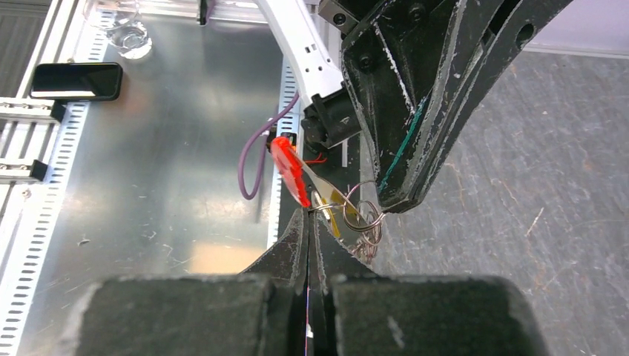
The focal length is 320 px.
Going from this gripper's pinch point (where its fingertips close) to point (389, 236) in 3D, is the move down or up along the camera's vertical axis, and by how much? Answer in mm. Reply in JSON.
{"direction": "down", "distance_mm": 79}

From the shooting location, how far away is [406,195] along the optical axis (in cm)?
11.7

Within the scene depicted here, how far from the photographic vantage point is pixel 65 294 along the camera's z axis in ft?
1.55

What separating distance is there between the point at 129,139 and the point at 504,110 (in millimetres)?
707

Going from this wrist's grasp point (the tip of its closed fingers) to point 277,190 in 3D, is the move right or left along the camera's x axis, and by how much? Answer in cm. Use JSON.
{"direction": "left", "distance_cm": 5.9}

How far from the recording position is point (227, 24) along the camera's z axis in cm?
64.4

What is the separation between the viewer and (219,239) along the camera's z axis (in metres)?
0.51

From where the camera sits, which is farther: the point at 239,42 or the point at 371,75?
the point at 239,42

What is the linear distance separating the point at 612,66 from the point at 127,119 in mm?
996

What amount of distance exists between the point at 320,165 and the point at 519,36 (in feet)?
1.48

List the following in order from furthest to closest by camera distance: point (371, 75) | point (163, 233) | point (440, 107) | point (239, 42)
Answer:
point (239, 42) > point (163, 233) > point (371, 75) > point (440, 107)

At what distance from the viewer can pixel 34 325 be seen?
1.497 ft

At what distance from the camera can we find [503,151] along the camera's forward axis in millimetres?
602

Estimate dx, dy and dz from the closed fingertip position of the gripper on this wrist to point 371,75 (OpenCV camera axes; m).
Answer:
(0.029, -0.065, -0.003)

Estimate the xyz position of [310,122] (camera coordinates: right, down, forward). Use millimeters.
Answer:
(-4, -80, 456)

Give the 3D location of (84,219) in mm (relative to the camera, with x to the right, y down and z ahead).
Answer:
(-366, 65, 506)

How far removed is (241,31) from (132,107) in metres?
0.26

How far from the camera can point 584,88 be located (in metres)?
0.66

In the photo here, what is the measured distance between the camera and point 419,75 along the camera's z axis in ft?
0.42

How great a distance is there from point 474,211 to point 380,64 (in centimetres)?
50.1

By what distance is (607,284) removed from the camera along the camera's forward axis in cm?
53.9

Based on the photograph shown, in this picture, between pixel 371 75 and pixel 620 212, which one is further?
pixel 620 212

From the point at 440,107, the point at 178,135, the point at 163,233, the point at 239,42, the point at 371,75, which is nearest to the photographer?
the point at 440,107

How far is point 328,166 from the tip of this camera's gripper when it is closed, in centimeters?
42.0

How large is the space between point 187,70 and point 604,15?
2.831 feet

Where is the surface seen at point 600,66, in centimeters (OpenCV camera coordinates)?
(62.1, -24.3, 68.5)

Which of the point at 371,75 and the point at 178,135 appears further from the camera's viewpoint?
the point at 178,135
